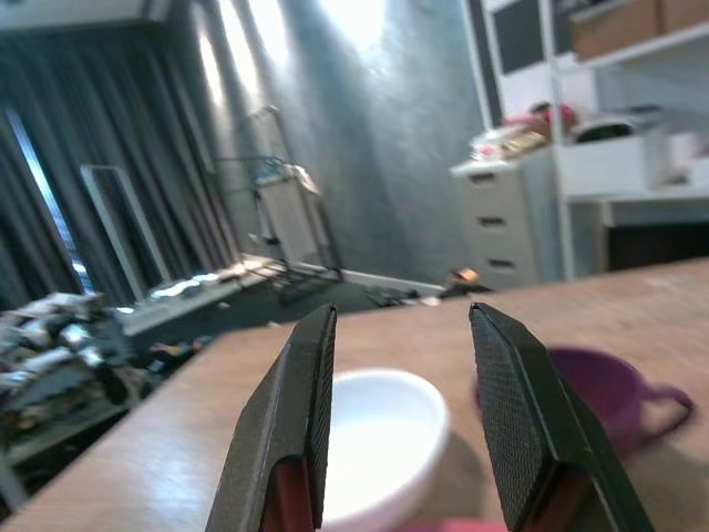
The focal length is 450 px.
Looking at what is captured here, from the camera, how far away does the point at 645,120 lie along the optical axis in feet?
3.448

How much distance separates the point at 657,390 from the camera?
243 millimetres

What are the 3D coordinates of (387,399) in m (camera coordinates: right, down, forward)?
(0.027, 0.115, 0.363)

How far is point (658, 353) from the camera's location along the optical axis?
1.220 ft

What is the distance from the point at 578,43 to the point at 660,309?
0.918 meters

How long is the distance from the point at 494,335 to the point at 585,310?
0.451m

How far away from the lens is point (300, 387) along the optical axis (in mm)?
72

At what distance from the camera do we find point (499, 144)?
4.247 ft

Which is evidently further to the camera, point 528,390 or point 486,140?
point 486,140

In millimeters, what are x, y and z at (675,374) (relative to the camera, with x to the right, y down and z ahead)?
(246, 89, 340)

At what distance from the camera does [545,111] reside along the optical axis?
1328 millimetres

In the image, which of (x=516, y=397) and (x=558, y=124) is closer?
(x=516, y=397)

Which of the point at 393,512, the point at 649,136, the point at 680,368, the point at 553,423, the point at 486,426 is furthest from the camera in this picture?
the point at 649,136

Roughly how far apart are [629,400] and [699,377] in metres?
0.128

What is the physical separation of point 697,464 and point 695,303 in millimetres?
229

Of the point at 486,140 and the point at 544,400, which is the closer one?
the point at 544,400

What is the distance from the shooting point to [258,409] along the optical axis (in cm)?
7.1

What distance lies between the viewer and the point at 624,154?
1.031m

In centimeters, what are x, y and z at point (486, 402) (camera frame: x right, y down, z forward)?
(2.7, 2.9, 9.0)

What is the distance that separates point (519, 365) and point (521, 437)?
0.012 metres

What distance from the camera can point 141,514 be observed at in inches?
14.39

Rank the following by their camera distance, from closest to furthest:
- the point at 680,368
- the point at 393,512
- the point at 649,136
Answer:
the point at 393,512 → the point at 680,368 → the point at 649,136

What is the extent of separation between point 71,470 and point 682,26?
1294 mm
